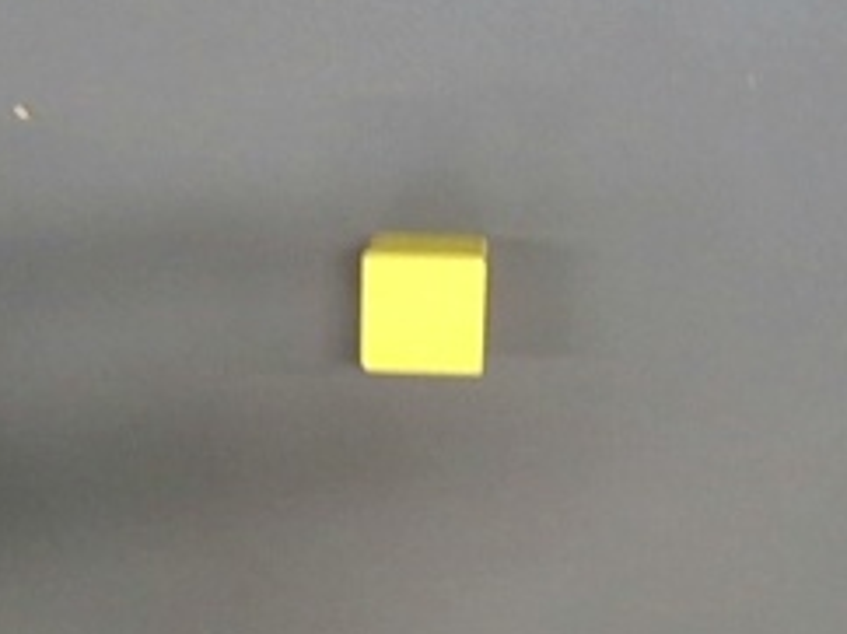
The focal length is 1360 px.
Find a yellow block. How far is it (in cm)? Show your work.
Location: (425, 281)
Opposite edges: (423, 236), (423, 373)
Size in the image = 373 - 236 = 137 px
Physical size ~ 5.5 cm
Depth = focal length * physical size / size in the image = 1360 * 5.5 / 137 = 54.6 cm
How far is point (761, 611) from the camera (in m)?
0.617
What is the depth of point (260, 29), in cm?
56.5
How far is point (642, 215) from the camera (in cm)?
57.9
